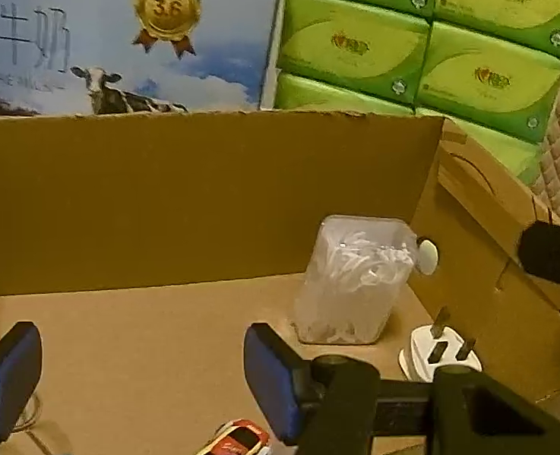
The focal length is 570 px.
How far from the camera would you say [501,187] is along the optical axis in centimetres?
32.7

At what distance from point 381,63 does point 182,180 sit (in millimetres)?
246

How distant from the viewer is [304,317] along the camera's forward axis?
349mm

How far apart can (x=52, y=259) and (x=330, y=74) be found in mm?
298

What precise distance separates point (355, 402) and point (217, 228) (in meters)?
0.268

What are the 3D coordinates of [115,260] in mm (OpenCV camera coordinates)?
(-101, 21, 339)

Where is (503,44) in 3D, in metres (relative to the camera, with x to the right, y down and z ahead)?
(0.200, -0.150, 0.446)

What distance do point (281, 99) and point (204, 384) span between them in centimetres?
29.5

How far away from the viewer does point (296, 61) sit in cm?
49.7

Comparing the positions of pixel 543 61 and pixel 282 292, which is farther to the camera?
pixel 543 61

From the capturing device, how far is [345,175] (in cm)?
36.4

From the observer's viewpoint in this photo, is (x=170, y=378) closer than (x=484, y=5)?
Yes

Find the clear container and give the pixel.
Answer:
(353, 281)

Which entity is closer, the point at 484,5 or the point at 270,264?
the point at 270,264

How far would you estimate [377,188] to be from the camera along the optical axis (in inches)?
15.04

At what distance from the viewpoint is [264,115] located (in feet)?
1.036

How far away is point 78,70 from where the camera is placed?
375 mm

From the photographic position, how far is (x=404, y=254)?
32.6 cm
